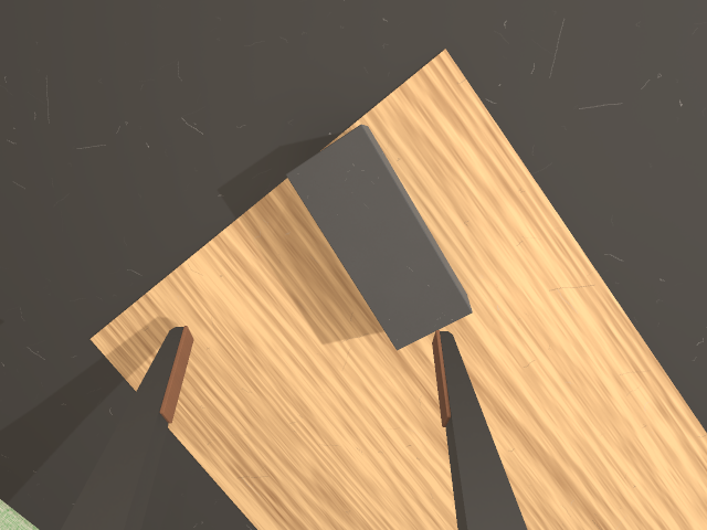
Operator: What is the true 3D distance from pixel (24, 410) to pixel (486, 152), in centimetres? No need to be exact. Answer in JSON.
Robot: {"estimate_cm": 31}
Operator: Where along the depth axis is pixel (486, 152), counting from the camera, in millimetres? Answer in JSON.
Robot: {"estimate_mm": 200}
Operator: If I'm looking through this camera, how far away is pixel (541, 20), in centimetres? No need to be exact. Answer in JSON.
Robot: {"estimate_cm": 18}
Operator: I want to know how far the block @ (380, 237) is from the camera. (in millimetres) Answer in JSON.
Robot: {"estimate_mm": 190}
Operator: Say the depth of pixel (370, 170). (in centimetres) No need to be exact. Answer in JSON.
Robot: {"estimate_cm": 18}
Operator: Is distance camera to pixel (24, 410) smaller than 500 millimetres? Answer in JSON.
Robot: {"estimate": true}
